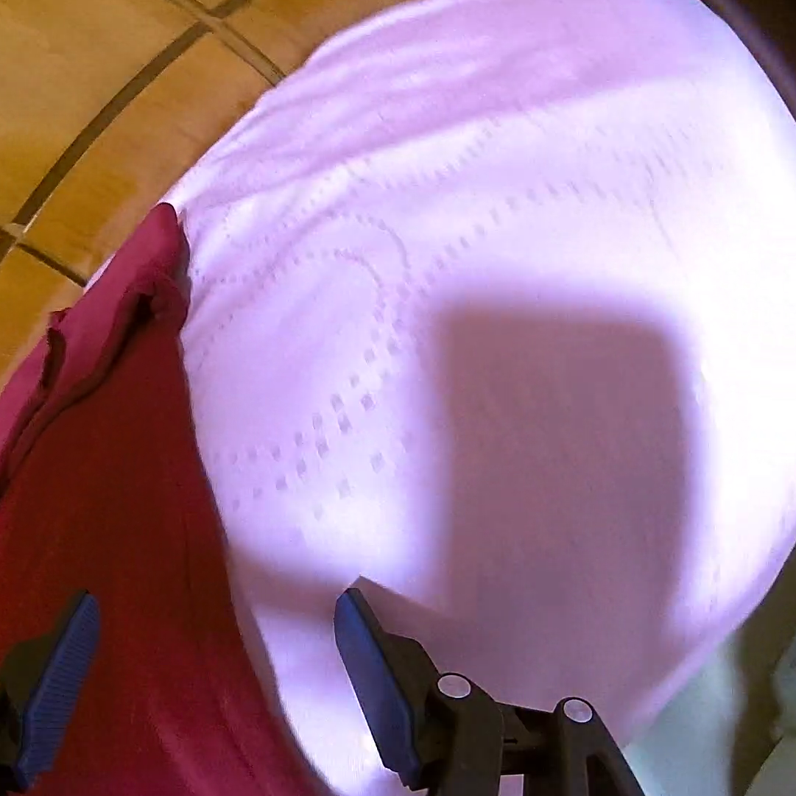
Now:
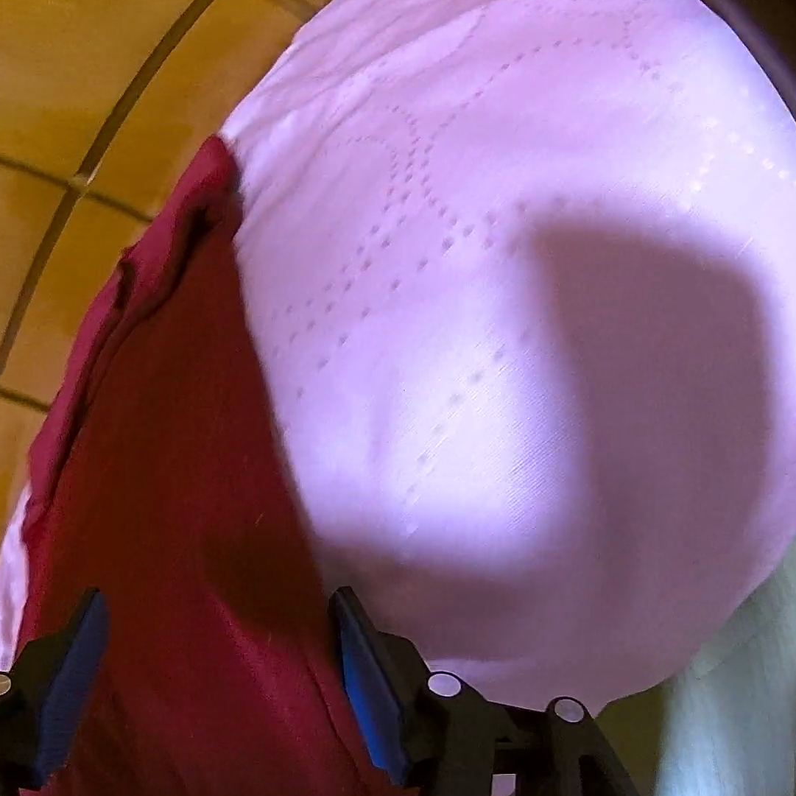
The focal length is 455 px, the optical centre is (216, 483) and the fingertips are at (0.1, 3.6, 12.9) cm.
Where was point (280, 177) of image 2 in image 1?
[236, 273]
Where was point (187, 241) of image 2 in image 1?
[127, 328]
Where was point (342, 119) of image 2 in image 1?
[315, 221]
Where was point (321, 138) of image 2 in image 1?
[289, 238]
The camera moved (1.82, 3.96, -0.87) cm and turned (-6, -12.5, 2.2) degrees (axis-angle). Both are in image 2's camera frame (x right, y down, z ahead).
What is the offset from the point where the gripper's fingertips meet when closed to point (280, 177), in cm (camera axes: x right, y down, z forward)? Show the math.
Same point in image 1: (236, 273)
Lens distortion: too large to triangulate
Depth by eye ≈ 23.0 cm
Right of the camera ≈ 3.9 cm
Down from the camera ≈ -18.7 cm
From the fingertips = (right, down, depth) - fingertips = (3.9, -18.7, 23.0) - (0.1, 3.6, 12.9) = (3.8, -22.3, 10.1) cm
Between the fingers? no
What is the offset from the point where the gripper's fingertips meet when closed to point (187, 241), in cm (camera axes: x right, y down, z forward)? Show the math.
Same point in image 1: (127, 328)
Lens distortion: too large to triangulate
Depth by eye ≈ 28.9 cm
Right of the camera ≈ -2.1 cm
Down from the camera ≈ -17.1 cm
From the fingertips = (right, down, depth) - fingertips = (-2.1, -17.1, 28.9) - (0.1, 3.6, 12.9) = (-2.2, -20.7, 16.0) cm
Between the fingers? no
